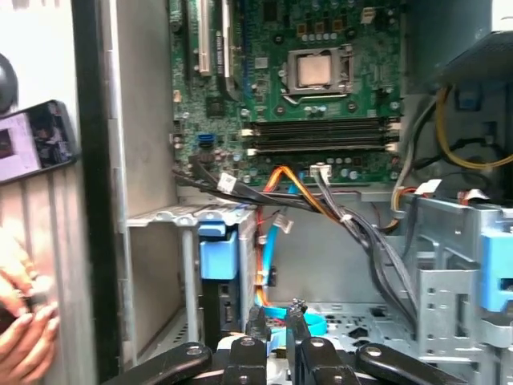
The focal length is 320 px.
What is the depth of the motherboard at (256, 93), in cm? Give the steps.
Actual span ≈ 24.2 cm
Endpoints: (173, 93), (400, 93)
Span in pixels = 400 − 173 = 227 px
Distance = focal length × actual span / span in pixels = 320 × 24.2 / 227 = 34.1 cm
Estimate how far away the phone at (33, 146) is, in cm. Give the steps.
Actual span ≈ 7.9 cm
Endpoints: (22, 110), (41, 173)
Span in pixels = √((41 − 22)² + (173 − 110)²) = 66 px
Distance = focal length × actual span / span in pixels = 320 × 7.9 / 66 = 38.3 cm
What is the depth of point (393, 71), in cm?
32.6
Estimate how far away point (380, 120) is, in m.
0.323
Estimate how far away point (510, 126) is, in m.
0.319
